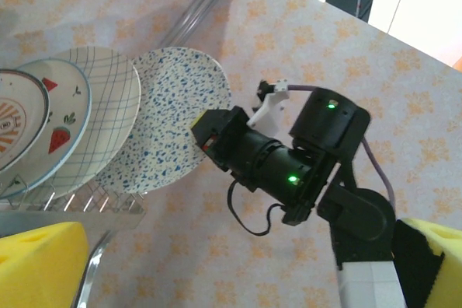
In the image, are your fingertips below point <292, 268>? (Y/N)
N
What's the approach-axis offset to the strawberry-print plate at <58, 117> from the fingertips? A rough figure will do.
29 cm
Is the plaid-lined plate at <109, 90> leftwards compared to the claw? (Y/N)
Y
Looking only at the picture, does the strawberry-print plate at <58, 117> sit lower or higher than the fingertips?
higher
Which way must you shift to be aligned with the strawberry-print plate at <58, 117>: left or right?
left
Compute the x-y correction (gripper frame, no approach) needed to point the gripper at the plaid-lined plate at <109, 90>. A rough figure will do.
left: 19 cm / down: 8 cm
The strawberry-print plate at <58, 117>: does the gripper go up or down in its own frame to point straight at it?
down
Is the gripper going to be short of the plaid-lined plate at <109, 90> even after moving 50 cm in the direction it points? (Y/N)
N
